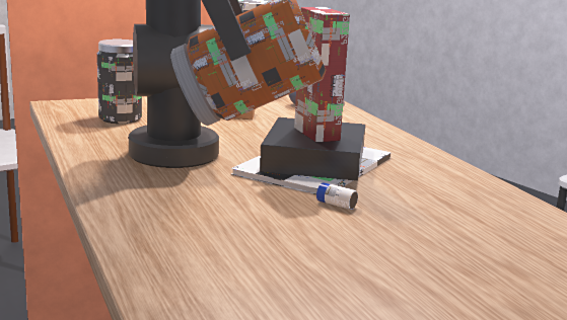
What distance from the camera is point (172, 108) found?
1162 millimetres

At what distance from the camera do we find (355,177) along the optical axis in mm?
1115

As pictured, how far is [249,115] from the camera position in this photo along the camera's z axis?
4.785 ft

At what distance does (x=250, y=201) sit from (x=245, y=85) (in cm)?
42.7

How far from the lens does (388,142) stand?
135.7 centimetres

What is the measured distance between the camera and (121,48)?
1.346 meters

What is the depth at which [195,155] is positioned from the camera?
1.165m

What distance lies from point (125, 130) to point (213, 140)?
0.756ft

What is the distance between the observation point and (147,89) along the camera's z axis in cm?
114.6

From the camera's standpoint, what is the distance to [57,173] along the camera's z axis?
1.150m

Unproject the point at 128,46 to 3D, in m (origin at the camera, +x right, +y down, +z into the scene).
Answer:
(-0.270, -0.198, 1.352)

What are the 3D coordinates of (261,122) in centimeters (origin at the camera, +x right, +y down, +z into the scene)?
(-4.2, -7.1, 144.8)

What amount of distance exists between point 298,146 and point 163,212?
0.235 m

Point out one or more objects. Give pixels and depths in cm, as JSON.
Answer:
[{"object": "box", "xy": [311, 155], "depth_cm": 111.5}, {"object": "battery", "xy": [337, 195], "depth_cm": 102.7}, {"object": "jar", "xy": [253, 73], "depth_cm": 62.9}]
